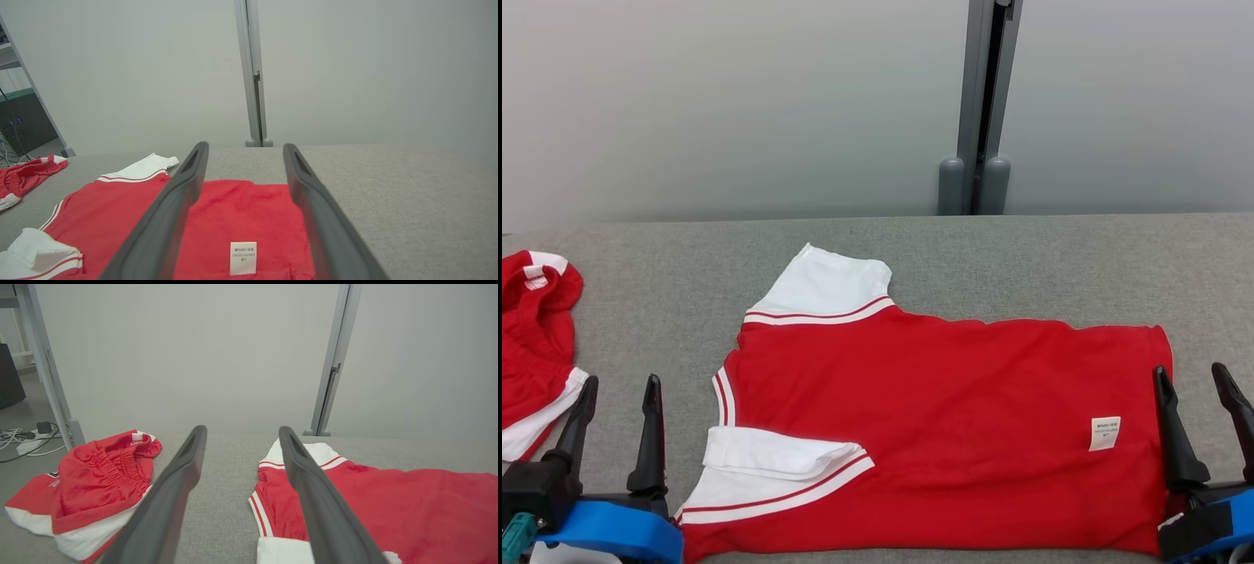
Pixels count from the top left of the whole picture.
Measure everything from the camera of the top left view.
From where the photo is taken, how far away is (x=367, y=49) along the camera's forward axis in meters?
0.550

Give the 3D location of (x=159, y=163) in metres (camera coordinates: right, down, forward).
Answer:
(-0.199, 0.057, 0.425)

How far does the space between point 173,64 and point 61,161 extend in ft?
1.453

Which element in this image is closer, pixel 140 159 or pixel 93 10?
pixel 140 159

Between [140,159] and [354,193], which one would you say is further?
[140,159]

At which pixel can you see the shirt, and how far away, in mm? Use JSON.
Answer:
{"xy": [241, 217], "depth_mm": 257}

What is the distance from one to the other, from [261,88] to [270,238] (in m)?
0.524

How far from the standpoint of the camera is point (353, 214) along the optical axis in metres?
0.245

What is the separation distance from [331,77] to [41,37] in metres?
1.125

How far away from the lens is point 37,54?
0.743 m

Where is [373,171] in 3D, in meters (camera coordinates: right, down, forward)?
(0.217, 0.058, 0.322)

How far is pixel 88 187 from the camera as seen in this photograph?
344 millimetres

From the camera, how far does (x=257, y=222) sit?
0.248 m

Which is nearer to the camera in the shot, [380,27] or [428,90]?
[380,27]

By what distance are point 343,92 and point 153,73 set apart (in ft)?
2.217

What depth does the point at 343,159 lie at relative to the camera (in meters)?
0.366

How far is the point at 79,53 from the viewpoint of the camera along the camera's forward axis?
712 millimetres

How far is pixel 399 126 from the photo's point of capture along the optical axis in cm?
63.0
